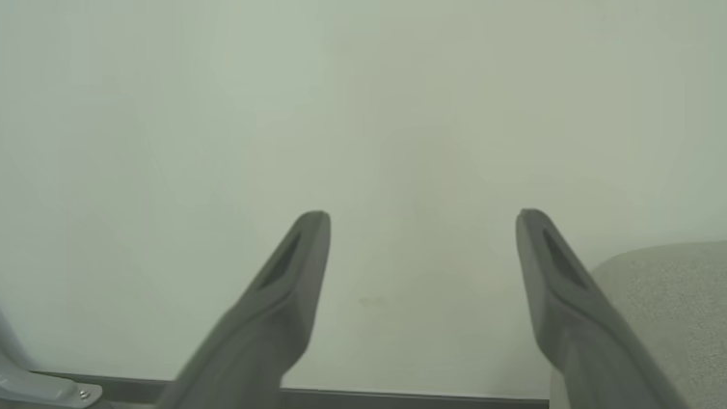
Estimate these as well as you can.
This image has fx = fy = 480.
Q: Give me the range from the camera to pixel <420, 308>.
A: It's 60.4 centimetres away.
Q: Is the gap between the camera and pixel <23, 183> smaller than 90 centimetres? Write 1 for yes and 0 for no.
A: 1
Q: distance pixel <23, 183> and pixel <420, 308>
A: Best guess: 55.3 centimetres.
